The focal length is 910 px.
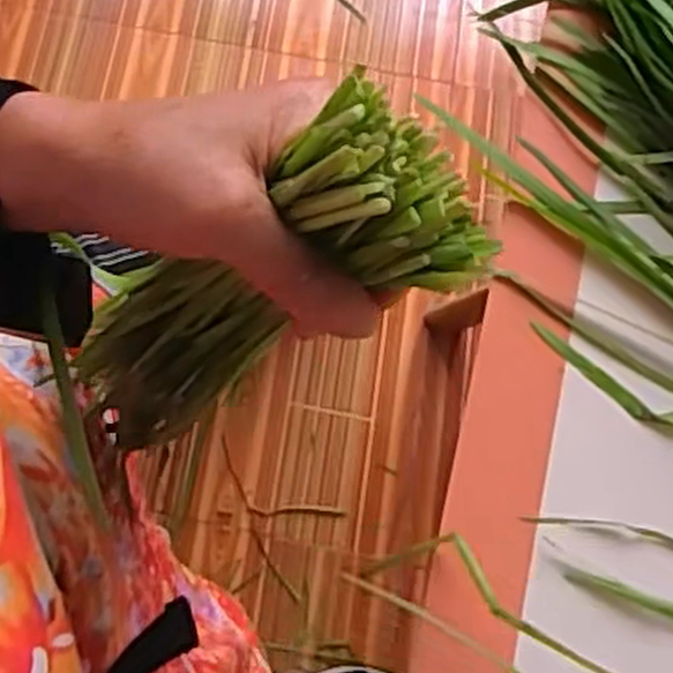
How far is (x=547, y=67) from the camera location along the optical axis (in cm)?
42.5

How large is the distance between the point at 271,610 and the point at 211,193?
862 millimetres

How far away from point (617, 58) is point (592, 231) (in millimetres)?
81

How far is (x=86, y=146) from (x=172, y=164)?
0.106 feet

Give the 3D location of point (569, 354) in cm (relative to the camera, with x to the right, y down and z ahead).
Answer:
(9.1, 0.5, 39.8)

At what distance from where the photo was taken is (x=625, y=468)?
391 millimetres

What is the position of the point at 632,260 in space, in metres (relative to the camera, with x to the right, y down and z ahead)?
(0.120, -0.034, 0.406)

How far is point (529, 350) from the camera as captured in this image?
0.397m

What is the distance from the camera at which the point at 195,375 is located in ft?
1.140

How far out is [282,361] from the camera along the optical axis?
1104 millimetres

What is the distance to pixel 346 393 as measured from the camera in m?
1.107

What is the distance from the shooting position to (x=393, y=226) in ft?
0.869

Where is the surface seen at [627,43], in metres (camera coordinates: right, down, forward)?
(0.128, -0.133, 0.421)

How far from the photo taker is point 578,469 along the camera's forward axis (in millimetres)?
389

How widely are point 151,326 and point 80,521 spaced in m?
0.090

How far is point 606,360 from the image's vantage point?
0.399 metres
